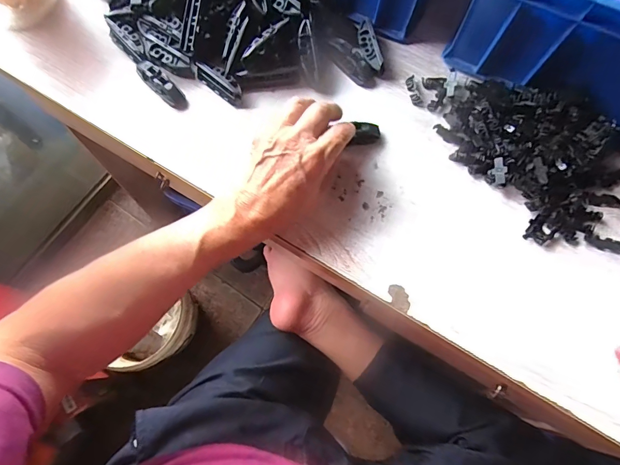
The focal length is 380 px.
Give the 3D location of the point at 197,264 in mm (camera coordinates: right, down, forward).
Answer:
(-101, 28, 331)

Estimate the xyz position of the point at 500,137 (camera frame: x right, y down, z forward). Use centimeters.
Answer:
(19.4, -9.8, 41.2)

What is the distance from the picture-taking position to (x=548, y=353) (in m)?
0.364

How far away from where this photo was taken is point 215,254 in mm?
334

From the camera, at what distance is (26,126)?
0.960m

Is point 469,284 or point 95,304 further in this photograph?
point 469,284

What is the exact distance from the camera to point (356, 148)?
420mm

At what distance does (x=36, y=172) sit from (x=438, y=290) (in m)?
1.252

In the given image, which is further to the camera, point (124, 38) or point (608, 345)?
point (124, 38)

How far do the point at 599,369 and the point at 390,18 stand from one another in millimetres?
408

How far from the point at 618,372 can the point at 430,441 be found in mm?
231

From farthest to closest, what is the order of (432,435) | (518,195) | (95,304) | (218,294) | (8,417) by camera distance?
(218,294) → (432,435) → (518,195) → (95,304) → (8,417)

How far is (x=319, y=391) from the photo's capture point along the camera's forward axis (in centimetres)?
57.1

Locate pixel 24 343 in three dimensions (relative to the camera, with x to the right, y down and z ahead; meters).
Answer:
(-0.213, 0.082, 0.264)

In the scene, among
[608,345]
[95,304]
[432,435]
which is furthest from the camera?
[432,435]

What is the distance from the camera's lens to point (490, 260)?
1.284 feet

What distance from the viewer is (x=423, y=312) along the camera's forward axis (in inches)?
14.49

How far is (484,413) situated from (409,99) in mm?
390

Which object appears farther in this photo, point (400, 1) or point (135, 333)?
point (400, 1)

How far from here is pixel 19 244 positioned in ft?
3.936

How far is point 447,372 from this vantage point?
1.690 feet

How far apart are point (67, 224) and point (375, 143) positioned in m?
1.097

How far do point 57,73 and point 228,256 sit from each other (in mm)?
337
